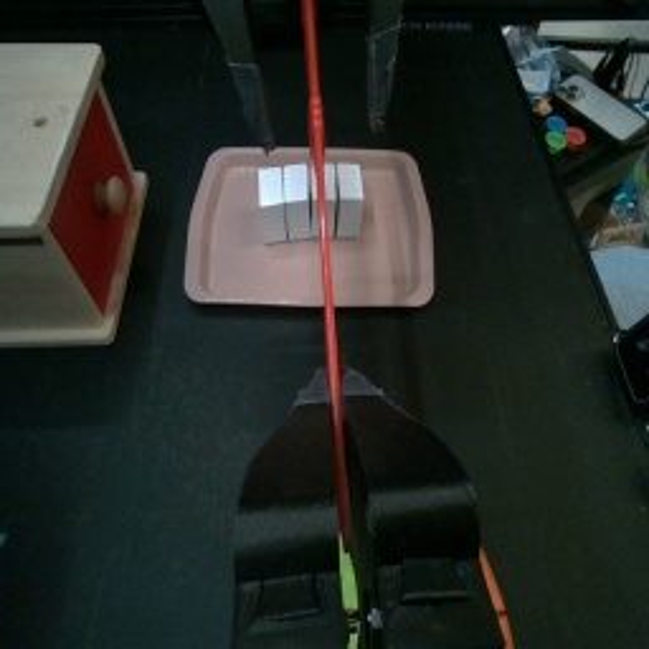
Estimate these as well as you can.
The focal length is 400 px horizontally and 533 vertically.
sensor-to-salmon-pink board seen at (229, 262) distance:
0.371 m
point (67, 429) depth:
0.306 m
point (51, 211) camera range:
0.257 m
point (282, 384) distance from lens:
0.322 m
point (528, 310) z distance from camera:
0.355 m
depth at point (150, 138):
0.446 m
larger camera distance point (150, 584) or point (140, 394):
point (140, 394)
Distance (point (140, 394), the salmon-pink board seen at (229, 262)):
0.117 m
